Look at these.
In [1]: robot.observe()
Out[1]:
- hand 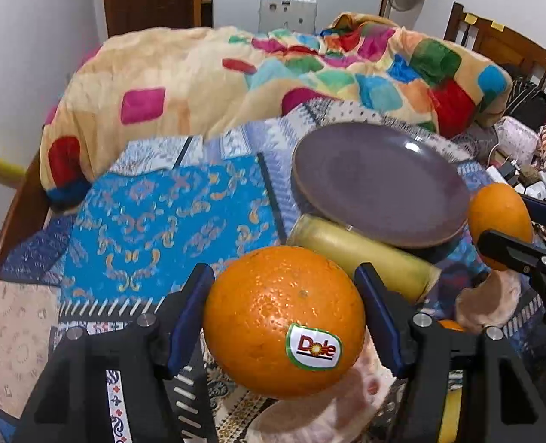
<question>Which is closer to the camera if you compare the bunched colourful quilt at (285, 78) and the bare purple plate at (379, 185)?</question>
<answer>The bare purple plate</answer>
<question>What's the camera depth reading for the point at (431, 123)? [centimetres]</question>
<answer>50.4 centimeters</answer>
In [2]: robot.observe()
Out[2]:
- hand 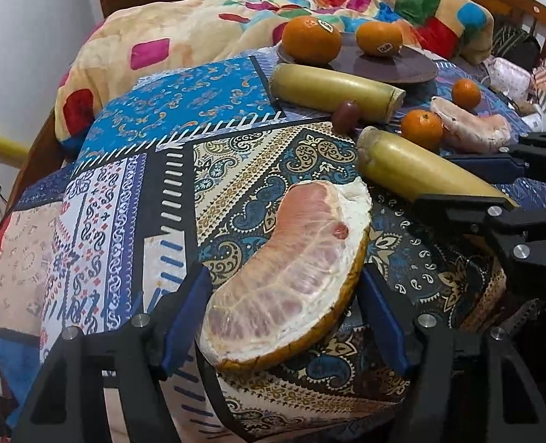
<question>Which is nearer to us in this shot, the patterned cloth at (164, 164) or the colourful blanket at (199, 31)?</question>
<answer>The patterned cloth</answer>
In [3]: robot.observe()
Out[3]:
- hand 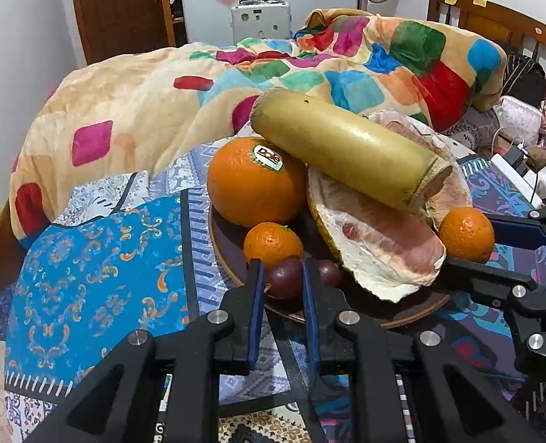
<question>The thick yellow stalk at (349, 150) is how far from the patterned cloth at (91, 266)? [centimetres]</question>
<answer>20.2 centimeters</answer>
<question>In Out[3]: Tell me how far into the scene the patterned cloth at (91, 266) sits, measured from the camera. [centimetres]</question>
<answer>17.2 centimeters</answer>
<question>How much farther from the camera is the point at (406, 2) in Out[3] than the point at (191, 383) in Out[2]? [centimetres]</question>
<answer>102.1 centimeters</answer>
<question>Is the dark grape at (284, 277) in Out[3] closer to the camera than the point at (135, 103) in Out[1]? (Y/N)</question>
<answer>Y</answer>
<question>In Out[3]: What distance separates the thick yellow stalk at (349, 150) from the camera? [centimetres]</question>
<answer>11.8 centimeters</answer>
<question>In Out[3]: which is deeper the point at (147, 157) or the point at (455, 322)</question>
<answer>The point at (147, 157)</answer>
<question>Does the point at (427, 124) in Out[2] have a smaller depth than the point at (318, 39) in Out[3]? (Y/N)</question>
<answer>Y</answer>
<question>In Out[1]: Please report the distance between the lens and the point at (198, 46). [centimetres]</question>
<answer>61.3 centimeters</answer>
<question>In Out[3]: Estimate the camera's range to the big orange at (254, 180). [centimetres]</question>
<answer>14.0 centimeters</answer>
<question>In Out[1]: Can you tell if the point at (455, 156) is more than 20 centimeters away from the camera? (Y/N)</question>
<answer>Y</answer>
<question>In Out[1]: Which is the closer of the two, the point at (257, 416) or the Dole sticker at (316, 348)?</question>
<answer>The Dole sticker at (316, 348)</answer>
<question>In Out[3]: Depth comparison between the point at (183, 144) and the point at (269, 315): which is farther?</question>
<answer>The point at (183, 144)</answer>
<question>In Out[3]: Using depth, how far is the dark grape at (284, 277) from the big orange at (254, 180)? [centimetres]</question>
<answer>5.5 centimeters</answer>
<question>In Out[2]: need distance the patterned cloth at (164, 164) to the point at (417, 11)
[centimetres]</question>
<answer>81.7 centimeters</answer>
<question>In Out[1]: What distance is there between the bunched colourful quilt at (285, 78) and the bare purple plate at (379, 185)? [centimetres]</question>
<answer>29.0 centimeters</answer>
